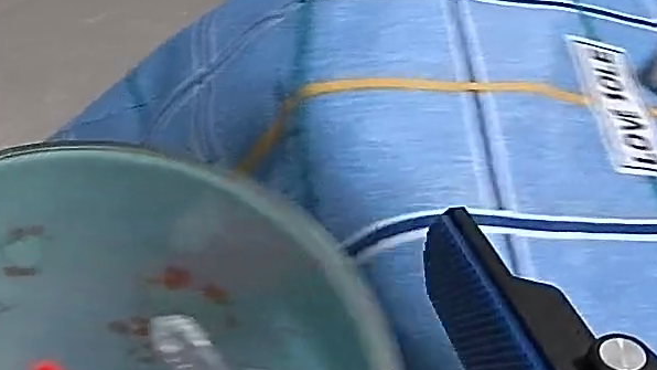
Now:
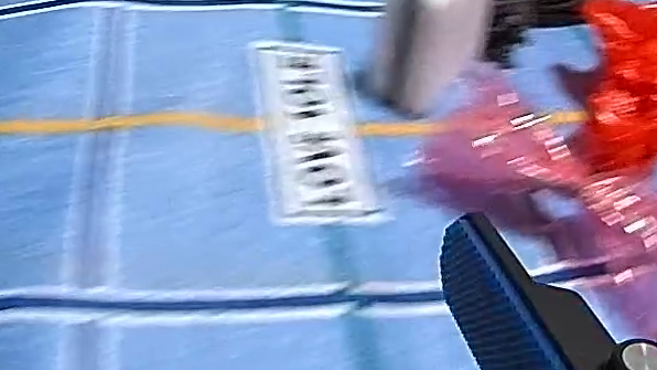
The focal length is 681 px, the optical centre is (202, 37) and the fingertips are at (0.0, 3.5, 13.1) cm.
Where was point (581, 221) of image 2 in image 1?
out of view
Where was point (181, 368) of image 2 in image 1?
[578, 272]
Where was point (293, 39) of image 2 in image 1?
[591, 37]
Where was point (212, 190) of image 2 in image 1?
[566, 144]
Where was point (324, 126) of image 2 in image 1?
[628, 106]
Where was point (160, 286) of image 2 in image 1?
[550, 212]
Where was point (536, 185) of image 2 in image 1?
out of view
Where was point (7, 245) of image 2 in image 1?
[426, 175]
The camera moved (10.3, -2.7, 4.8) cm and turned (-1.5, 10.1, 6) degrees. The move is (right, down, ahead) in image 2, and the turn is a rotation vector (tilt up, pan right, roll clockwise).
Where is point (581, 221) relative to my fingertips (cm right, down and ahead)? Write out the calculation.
Same point in image 1: out of view, so can't triangulate
Depth ≈ 20.8 cm
Right of the camera ≈ 13.4 cm
Down from the camera ≈ 6.5 cm
Offset = (right, down, depth) - fingertips = (13.4, 6.5, 20.8) - (0.0, 3.5, 13.1) = (13.4, 3.0, 7.7) cm
Is that point where the fingertips would close? no
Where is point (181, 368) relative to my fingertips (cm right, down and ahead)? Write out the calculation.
Same point in image 1: (578, 272)
Lens distortion: too large to triangulate
Depth ≈ 16.7 cm
Right of the camera ≈ -0.6 cm
Down from the camera ≈ 8.8 cm
Offset = (right, down, depth) - fingertips = (-0.6, 8.8, 16.7) - (0.0, 3.5, 13.1) = (-0.6, 5.3, 3.6) cm
Is that point where the fingertips would close? no
